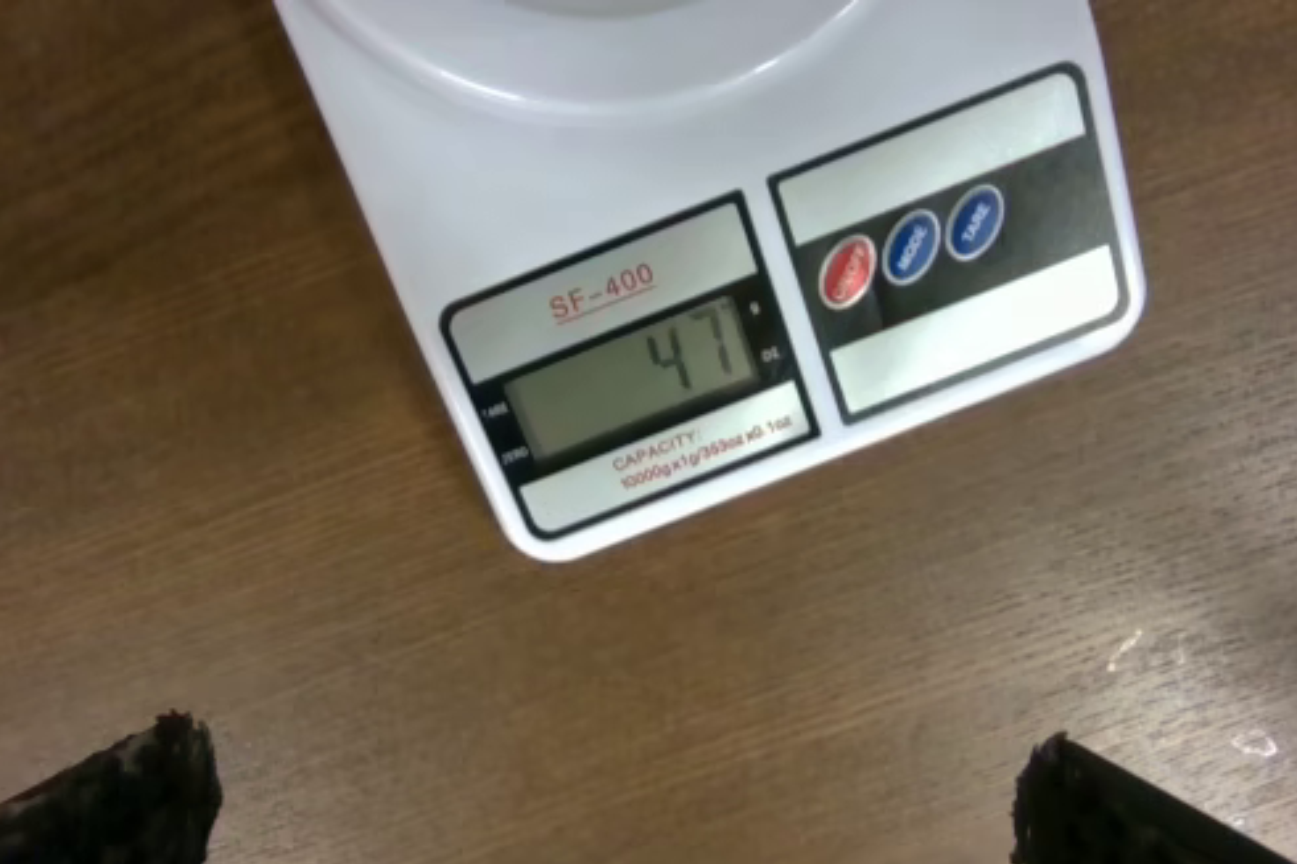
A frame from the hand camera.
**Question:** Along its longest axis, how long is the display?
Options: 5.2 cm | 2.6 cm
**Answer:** 5.2 cm

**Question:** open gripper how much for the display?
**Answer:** 1.8 cm

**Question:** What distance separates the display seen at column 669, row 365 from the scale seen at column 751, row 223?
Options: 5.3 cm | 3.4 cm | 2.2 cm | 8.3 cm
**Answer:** 3.4 cm

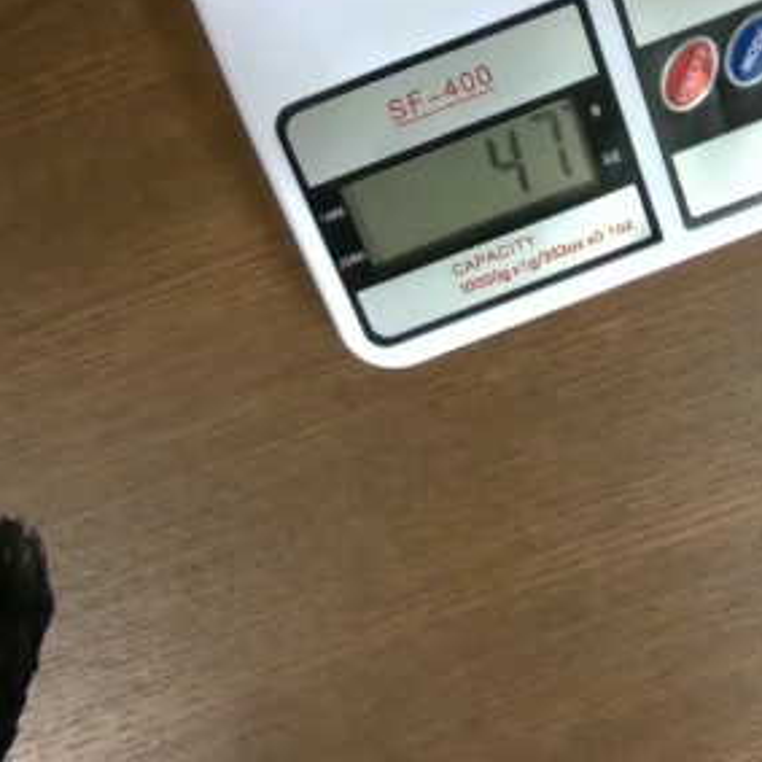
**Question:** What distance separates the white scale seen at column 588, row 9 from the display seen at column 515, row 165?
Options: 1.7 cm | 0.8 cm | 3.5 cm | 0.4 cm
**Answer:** 3.5 cm

